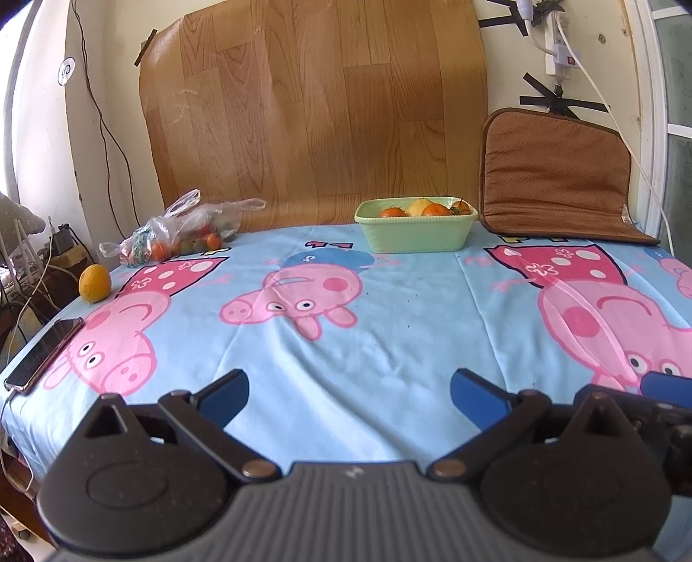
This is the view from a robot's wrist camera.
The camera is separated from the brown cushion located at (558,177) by 53 cm.
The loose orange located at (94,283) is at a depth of 40 cm.
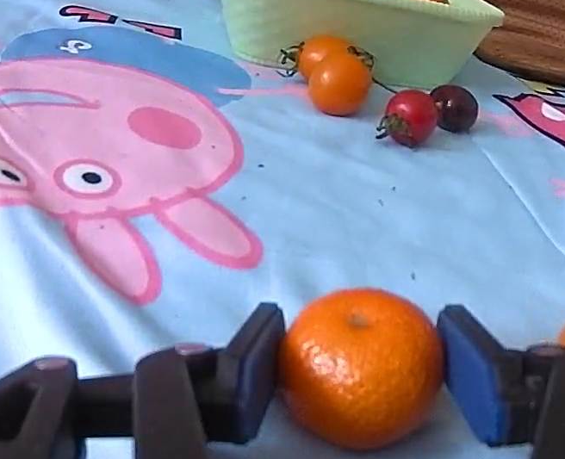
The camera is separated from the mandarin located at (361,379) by 13 cm.
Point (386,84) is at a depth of 36 cm.
